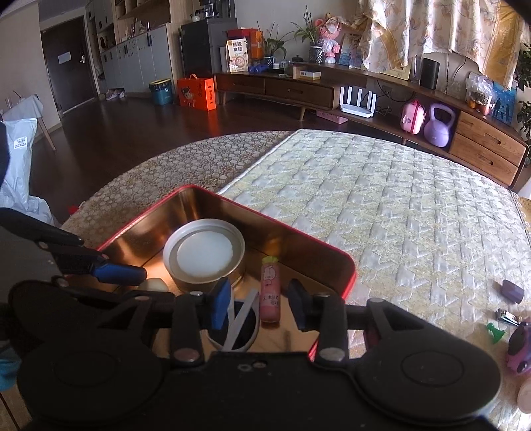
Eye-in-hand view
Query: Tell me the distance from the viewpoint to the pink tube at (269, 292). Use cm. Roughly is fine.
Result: 19 cm.
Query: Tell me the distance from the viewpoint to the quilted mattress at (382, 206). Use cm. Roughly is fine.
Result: 30 cm.
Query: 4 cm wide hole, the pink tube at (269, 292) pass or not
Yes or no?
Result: Yes.
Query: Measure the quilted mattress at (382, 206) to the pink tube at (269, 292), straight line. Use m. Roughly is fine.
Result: Roughly 0.21 m in a straight line.
